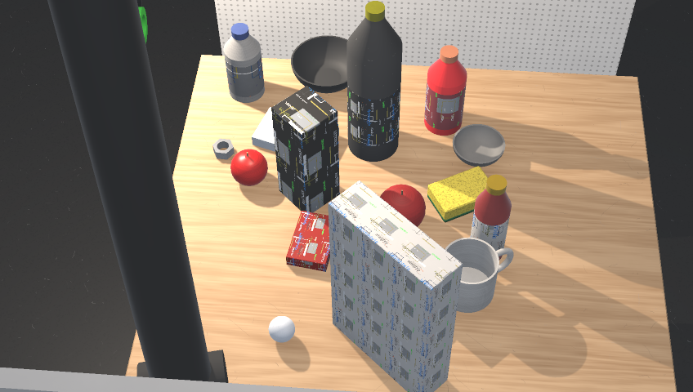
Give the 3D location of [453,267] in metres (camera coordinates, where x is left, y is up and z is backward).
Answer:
(-0.134, -0.089, -1.321)

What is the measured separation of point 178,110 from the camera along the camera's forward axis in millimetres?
2985

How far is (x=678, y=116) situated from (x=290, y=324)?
175.2 centimetres

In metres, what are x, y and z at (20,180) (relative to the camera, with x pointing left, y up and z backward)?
(0.873, 0.040, -2.832)

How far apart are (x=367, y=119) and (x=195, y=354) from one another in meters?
0.572

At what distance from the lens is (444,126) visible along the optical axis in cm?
183.8

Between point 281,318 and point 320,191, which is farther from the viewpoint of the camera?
point 320,191

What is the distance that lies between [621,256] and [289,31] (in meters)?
0.865

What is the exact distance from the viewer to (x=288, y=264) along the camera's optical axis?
66.48 inches

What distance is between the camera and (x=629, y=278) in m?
1.668

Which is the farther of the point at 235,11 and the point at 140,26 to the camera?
the point at 235,11

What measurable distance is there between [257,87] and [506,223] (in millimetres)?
543

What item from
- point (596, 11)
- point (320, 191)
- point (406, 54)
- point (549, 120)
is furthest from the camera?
point (406, 54)

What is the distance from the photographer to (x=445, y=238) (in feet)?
5.641

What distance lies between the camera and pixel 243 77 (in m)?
1.860

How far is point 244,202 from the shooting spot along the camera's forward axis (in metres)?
1.770

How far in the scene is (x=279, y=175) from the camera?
68.74 inches

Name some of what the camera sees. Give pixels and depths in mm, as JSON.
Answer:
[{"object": "bottle", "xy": [373, 86], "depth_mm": 1677}, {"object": "bowl", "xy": [321, 64], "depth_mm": 1963}]
